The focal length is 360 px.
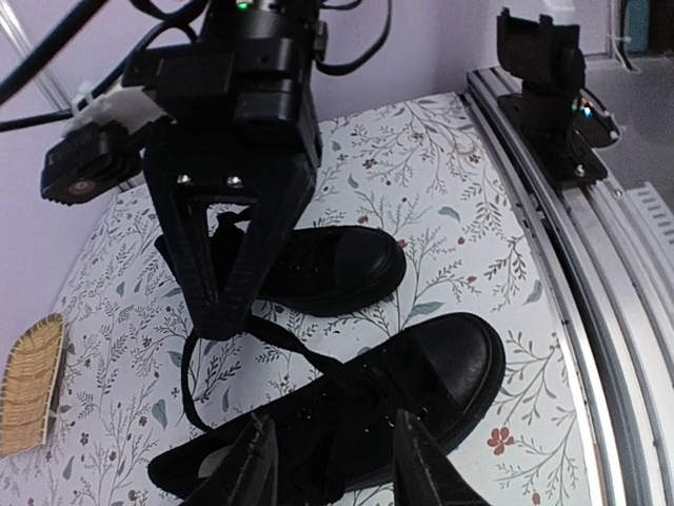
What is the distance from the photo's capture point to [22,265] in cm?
45.2

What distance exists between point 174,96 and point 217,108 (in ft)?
0.05

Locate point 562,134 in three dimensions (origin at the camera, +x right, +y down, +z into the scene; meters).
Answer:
(0.253, -0.125, 0.329)

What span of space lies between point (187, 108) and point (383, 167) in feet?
1.12

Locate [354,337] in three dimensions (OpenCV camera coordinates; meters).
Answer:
(0.017, 0.074, 0.289)

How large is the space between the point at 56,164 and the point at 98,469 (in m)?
0.32

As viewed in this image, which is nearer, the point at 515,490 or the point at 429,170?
the point at 515,490

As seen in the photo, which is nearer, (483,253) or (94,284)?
(483,253)

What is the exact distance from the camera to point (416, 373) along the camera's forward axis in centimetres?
20.8

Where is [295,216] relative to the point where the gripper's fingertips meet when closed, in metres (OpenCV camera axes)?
(-0.016, -0.064, 0.049)

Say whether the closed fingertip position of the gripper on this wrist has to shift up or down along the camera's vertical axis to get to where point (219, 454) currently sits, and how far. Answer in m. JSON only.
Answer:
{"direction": "down", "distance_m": 0.083}

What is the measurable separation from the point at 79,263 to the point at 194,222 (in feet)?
1.92

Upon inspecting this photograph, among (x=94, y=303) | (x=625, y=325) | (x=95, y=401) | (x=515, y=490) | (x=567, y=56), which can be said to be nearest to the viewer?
(x=515, y=490)

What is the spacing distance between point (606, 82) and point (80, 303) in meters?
0.89

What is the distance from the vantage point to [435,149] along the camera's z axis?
417 mm

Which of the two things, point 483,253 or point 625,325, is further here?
point 483,253

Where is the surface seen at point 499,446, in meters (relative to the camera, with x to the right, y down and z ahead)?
(0.110, 0.131, 0.196)

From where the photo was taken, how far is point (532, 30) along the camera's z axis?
0.840 feet

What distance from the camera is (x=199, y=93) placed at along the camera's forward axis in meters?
0.10

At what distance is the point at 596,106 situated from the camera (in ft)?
1.19

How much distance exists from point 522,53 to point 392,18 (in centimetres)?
25.6

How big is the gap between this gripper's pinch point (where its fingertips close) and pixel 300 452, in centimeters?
11.3

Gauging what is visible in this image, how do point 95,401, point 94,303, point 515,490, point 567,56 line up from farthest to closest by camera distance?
point 94,303, point 95,401, point 567,56, point 515,490

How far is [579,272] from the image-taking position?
0.26 meters

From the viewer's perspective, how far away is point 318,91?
0.55 m

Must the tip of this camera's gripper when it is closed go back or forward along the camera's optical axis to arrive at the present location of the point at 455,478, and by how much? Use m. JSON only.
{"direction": "back", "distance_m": 0.033}

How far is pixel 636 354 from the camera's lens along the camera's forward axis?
0.19 meters
